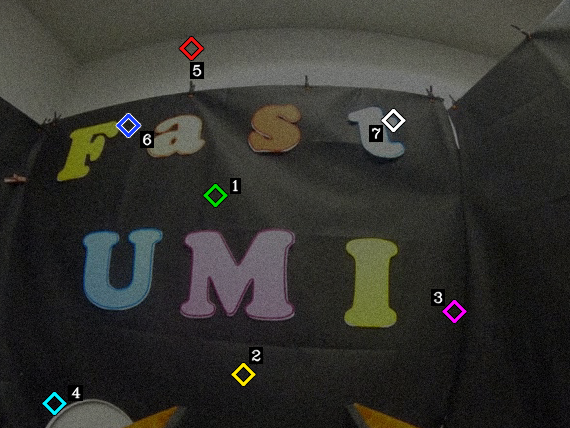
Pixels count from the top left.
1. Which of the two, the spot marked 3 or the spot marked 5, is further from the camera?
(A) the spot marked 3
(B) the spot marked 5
(B) the spot marked 5
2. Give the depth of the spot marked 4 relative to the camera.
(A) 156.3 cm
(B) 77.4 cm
(B) 77.4 cm
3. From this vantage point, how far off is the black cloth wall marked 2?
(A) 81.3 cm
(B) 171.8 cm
(A) 81.3 cm
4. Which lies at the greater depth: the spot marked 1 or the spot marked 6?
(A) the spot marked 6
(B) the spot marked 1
(A) the spot marked 6
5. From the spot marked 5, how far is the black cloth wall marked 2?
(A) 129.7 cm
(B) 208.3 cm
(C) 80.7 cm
(B) 208.3 cm
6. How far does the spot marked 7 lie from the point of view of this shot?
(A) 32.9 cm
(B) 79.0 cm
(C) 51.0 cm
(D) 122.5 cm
(D) 122.5 cm
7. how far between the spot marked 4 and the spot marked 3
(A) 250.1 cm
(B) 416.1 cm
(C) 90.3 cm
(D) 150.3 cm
(D) 150.3 cm
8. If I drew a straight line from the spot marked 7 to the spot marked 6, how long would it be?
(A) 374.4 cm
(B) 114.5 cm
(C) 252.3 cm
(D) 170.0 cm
(B) 114.5 cm
